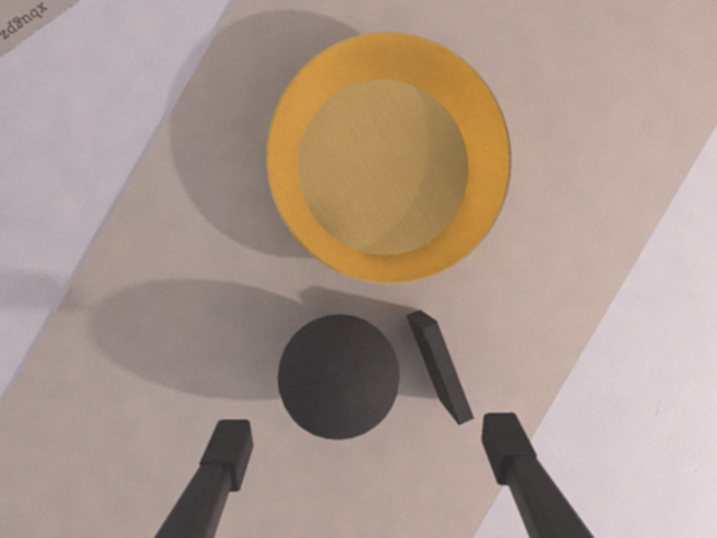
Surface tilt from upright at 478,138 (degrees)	32
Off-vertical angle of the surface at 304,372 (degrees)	51
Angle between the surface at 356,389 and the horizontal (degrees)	12
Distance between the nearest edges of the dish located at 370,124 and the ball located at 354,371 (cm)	1.7
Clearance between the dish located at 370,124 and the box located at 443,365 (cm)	1.9
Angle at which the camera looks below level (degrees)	83
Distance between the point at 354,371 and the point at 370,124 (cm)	12.3
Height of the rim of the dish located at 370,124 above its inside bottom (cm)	2.1
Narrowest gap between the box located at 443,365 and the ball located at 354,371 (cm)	1.5
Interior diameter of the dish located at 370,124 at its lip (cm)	11.3
